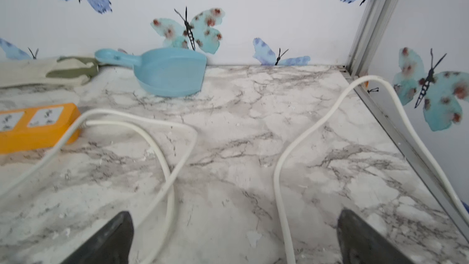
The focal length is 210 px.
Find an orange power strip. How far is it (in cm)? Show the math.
Position in the image: (28, 124)
Edge pixels: (0, 111), (6, 153)
Size in the image = √((6 − 0)² + (153 − 111)²) = 42 px
True size ≈ 5.6 cm
Depth = focal length × true size / size in the image = 210 × 5.6 / 42 = 28.0 cm
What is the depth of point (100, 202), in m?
0.236
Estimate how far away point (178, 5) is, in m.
0.416
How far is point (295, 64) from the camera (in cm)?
48.7
